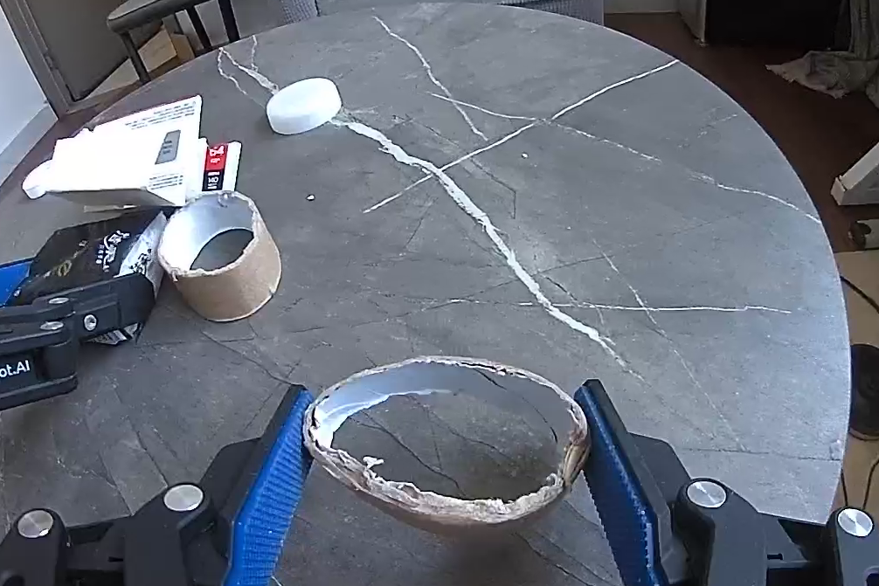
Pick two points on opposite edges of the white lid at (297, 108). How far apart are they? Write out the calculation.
Physical span ≈ 3.9 cm
Edge pixels: (268, 120), (338, 92)
Span in pixels = sqrt((338 - 268)^2 + (120 - 92)^2) = 75 px
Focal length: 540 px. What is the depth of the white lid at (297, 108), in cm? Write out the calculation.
Depth = focal length * physical span / span in pixels = 540 * 3.9 / 75 = 28.1 cm
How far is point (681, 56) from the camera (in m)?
1.272
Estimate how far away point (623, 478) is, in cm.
8.1
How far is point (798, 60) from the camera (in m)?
1.162
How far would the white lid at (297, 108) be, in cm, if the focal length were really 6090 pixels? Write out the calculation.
Depth = focal length * physical span / span in pixels = 6090 * 3.9 / 75 = 316.7 cm
